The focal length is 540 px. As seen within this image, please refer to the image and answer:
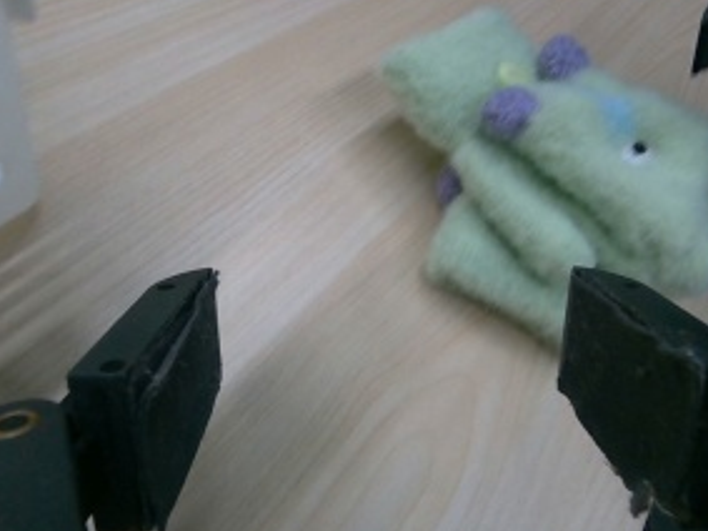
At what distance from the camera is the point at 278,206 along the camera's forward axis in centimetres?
16.1

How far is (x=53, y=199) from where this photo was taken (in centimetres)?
13.8

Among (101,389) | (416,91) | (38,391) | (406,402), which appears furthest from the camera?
(416,91)

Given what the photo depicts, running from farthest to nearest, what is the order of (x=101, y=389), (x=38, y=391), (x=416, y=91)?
(x=416, y=91)
(x=38, y=391)
(x=101, y=389)

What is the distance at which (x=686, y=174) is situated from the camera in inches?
6.17

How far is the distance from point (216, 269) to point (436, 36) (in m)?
0.099

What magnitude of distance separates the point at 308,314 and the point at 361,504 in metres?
0.049

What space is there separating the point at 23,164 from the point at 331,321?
83 millimetres

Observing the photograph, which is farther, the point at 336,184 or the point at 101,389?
the point at 336,184

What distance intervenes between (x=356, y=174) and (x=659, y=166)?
0.090 meters

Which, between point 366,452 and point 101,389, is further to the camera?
point 366,452

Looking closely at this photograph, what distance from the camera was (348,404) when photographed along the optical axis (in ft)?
0.451

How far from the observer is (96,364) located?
0.063 m

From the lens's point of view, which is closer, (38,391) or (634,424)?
(634,424)

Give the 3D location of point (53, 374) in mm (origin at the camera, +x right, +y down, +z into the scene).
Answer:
(-66, 24, 118)

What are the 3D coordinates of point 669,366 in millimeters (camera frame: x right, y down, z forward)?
(39, 13, 68)

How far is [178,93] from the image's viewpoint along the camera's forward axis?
171 millimetres

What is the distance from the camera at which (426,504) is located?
0.131 metres

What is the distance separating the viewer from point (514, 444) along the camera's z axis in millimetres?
148

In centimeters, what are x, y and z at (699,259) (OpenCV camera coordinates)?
(9.5, -0.2, 15.0)

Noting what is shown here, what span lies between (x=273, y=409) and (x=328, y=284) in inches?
1.55

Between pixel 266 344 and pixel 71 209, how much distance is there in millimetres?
62

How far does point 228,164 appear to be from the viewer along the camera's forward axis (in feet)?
0.536
